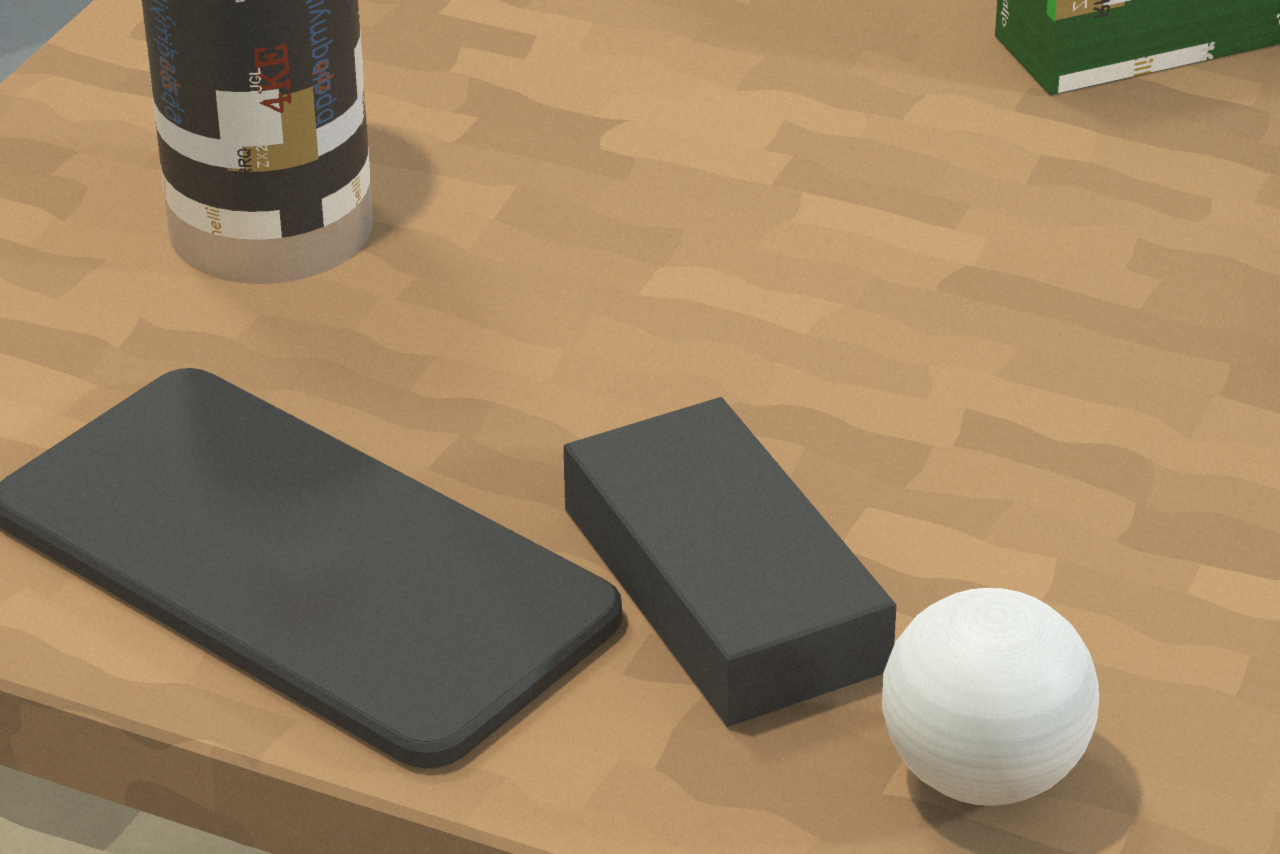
Query: What's the distance from my viewpoint to the ball at <990, 696>? Measure in cm.
Result: 72.8
Query: Camera-to-phone at <311, 565> range? Measure in cm.
Result: 81.6
Query: Need depth of the box at <728, 560> from the camera. Measure in cm.
Result: 79.5
Query: Of the surface at <146, 802> and the surface at <1103, 74>, which has the smaller depth?
Result: surface at <146, 802>
Query: Give me the depth of the surface at <361, 119>. Measure in cm.
Result: 92.0
Query: farther from camera: the surface at <64, 555> than the surface at <550, 158>? (yes/no)
Result: no
